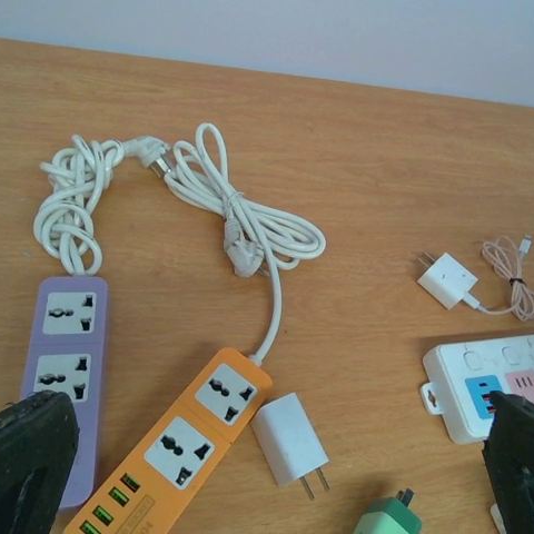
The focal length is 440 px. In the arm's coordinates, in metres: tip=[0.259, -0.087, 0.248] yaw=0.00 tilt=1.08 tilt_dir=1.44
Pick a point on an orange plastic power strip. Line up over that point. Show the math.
Orange plastic power strip: at (149, 490)
Where the gripper would land: (191, 517)
Error right in the picture: about -0.030 m
Error up in the picture: about 0.012 m
Picture right, in the arm's axes = (cos(yaw), sin(yaw)) = (cos(0.00), sin(0.00)) = (1.000, 0.000)
Picture up, in the arm's axes = (-sin(yaw), cos(yaw)) = (0.000, 1.000)
Move = error right * picture right + error up * picture up = -0.030 * (1.000, 0.000) + 0.012 * (0.000, 1.000) = (-0.030, 0.012) m
Goal = tip + move = (0.259, -0.087) + (-0.030, 0.012) = (0.229, -0.075) m
Distance to move = sqrt((-0.030)^2 + 0.012^2) = 0.032 m
Lined up already (within 0.02 m)? 0.032 >= 0.02, so no
